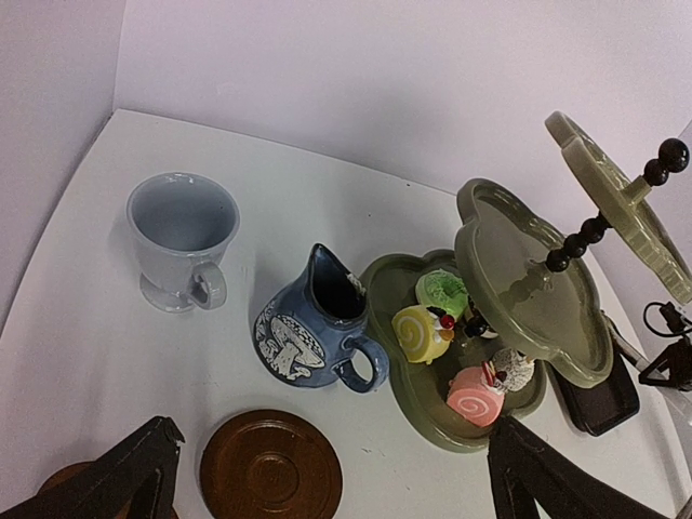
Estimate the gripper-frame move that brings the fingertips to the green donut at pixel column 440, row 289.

right: 12.2 cm, then down: 12.9 cm, then forward: 30.1 cm

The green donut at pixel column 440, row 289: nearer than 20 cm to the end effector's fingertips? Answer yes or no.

no

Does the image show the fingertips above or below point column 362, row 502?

above

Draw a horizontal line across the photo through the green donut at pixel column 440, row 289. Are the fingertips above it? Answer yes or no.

no

